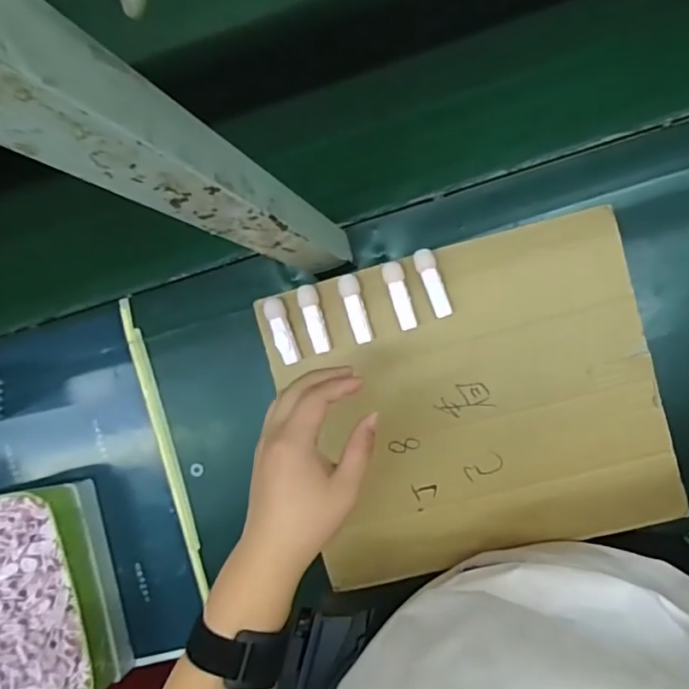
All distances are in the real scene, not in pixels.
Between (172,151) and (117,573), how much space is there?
1.863 ft

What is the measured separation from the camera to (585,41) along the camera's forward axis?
515 mm

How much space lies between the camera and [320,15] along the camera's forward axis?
668mm

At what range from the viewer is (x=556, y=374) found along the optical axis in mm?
490

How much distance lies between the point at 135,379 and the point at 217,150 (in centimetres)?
41.1

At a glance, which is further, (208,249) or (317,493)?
(208,249)

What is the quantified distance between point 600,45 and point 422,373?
0.37 metres

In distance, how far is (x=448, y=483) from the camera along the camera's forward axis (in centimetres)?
52.3

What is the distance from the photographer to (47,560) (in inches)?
25.32

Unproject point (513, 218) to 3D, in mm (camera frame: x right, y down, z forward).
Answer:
(180, -133, 563)

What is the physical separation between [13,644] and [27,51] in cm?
66.4

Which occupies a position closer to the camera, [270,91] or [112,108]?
[112,108]

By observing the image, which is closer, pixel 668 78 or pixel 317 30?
pixel 668 78

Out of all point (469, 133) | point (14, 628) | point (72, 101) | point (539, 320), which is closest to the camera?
point (72, 101)

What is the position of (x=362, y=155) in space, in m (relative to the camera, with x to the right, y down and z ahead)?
(0.025, -0.205, 0.607)

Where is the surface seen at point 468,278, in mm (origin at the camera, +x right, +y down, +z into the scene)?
(117, -61, 497)

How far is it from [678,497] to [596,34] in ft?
1.47

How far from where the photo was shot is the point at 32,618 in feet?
2.12

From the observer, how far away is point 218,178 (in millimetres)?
323

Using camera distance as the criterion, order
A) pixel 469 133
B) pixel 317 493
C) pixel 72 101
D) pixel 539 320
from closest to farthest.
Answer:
pixel 72 101 < pixel 317 493 < pixel 539 320 < pixel 469 133

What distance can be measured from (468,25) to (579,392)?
53.4 centimetres

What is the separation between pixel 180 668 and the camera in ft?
1.22

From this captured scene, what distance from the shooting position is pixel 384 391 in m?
0.53
